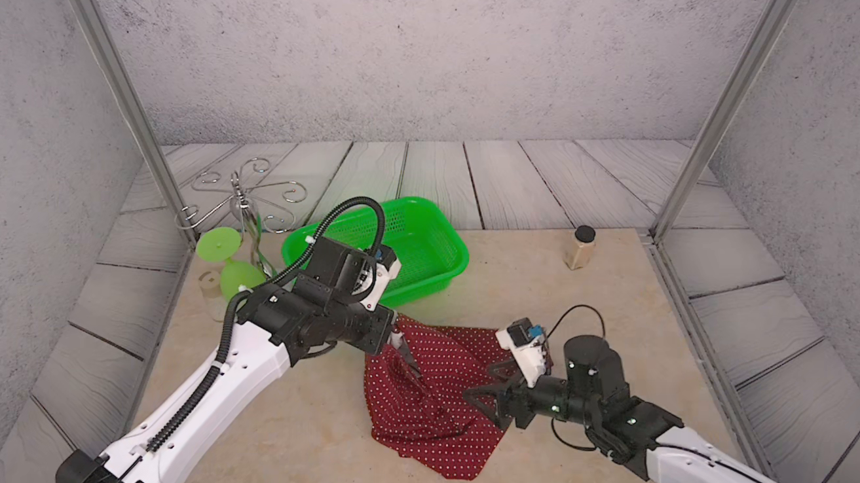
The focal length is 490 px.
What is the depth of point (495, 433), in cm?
89.8
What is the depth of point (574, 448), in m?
0.715
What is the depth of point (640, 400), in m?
0.647
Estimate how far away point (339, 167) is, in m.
1.132
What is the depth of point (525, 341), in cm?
69.3
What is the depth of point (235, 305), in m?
0.531
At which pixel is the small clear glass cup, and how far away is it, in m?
(210, 286), 0.999 m
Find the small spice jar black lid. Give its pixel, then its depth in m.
(577, 258), 1.124 m
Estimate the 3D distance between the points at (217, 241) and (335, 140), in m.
0.378
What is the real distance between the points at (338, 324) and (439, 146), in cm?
60.7
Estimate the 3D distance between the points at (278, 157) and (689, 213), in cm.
97.2
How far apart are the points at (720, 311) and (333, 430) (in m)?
0.845
